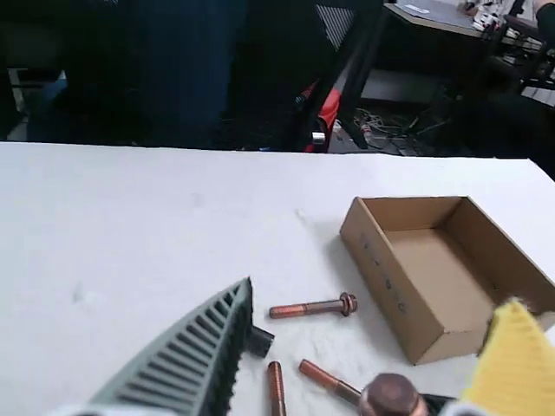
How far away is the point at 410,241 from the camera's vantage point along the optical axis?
0.433 meters

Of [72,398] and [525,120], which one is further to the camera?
[525,120]

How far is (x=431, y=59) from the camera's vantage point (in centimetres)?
258.7

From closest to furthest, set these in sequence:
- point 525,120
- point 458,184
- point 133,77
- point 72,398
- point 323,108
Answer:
point 72,398 → point 133,77 → point 458,184 → point 323,108 → point 525,120

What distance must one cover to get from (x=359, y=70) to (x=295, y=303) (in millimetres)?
2446

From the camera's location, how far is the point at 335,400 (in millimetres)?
280

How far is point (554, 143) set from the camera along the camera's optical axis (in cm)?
160.1

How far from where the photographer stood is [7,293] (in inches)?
11.37

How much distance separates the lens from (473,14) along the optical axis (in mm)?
2335

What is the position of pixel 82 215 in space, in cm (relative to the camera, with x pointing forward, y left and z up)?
(36.3, 18.1, -0.6)

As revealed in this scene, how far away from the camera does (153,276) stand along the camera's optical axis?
328mm

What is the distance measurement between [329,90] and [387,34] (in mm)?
1947

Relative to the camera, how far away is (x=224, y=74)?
503 millimetres

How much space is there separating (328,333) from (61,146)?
0.346 m

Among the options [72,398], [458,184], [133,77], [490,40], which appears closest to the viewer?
[72,398]

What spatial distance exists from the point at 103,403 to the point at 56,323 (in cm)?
24.2

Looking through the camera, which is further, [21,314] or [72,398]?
[21,314]

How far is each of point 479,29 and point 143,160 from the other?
7.671 feet

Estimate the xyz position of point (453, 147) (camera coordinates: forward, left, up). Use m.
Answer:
(2.448, -1.095, 0.384)

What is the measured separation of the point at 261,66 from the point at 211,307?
1.913 ft

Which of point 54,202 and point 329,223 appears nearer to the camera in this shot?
point 54,202

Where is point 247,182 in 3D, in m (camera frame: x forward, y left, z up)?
(0.456, 0.036, 0.031)

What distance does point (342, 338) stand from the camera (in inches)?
12.63
